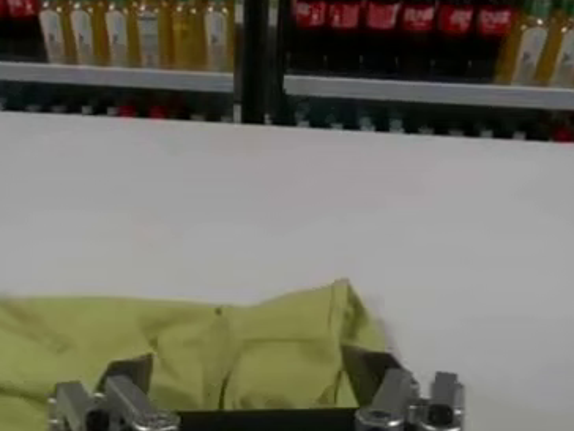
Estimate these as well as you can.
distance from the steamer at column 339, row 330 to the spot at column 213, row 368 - no steamer visible
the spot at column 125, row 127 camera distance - 629 millimeters
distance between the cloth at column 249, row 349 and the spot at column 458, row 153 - 396 millimeters
